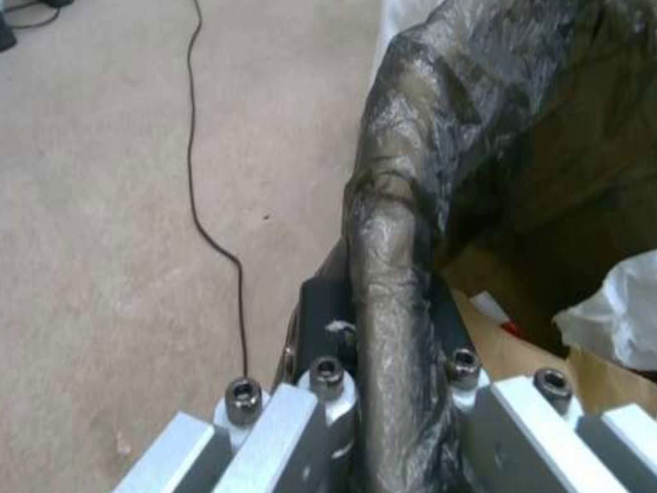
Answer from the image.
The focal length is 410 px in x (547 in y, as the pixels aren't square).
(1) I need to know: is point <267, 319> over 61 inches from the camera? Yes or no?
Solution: no
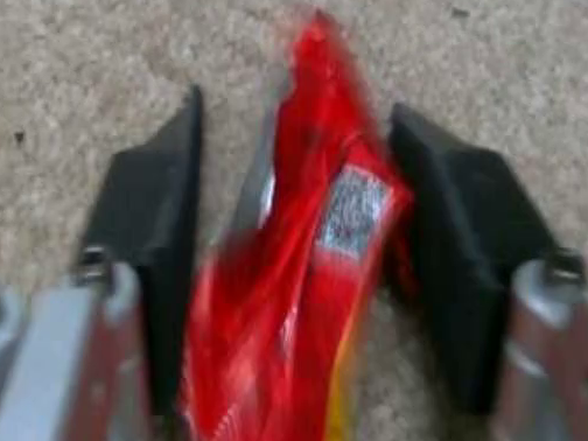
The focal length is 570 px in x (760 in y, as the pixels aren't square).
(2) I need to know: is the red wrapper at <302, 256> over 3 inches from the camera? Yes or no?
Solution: yes
